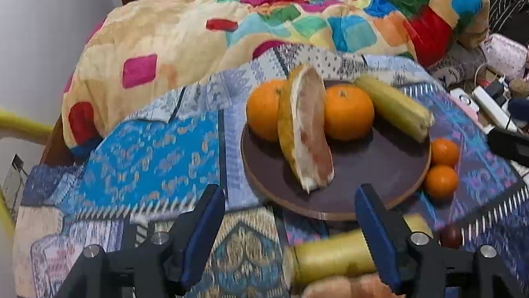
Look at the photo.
Operator: Panning which way, left or right, would carry the dark brown plate at (388,160) out of view before it ever reaches the centre?
Robot: Left.
Operator: Which way, right or left, should you tell someone standing in front of the camera and facing it to turn so the dark brown plate at (388,160) is straight ahead?
Robot: Left.
